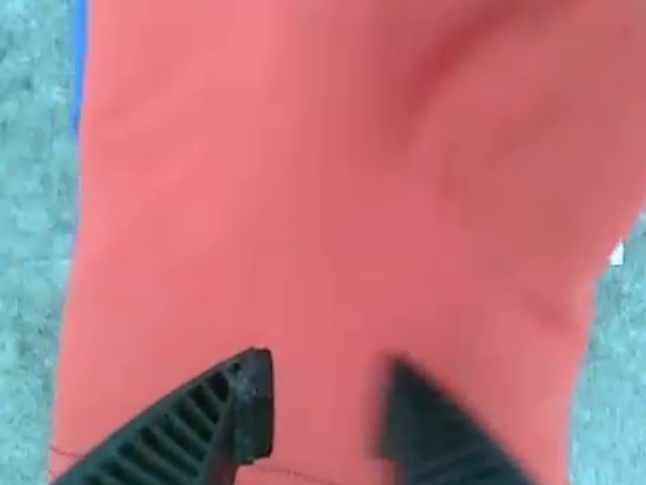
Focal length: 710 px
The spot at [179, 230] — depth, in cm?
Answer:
Roughly 18.2 cm
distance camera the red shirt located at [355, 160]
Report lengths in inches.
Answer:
Roughly 6.8 in
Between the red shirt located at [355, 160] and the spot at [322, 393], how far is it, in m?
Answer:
Roughly 0.062 m
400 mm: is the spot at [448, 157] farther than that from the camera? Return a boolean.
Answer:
False
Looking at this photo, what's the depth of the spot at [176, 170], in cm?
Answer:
Roughly 17.8 cm
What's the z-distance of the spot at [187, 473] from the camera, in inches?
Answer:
Roughly 3.9 in
